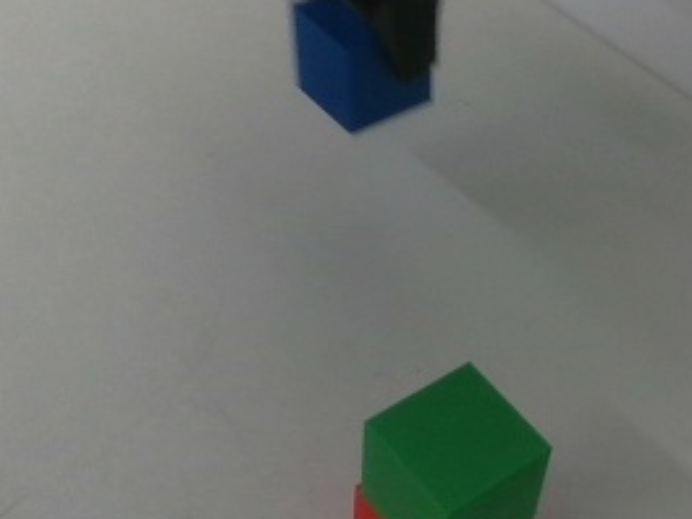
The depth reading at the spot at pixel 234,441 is 21.3 inches.
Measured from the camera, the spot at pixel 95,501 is 20.4 inches away.
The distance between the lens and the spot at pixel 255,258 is 24.3 inches.
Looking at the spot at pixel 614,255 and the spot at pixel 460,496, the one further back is the spot at pixel 614,255.
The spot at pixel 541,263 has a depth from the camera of 24.6 inches.
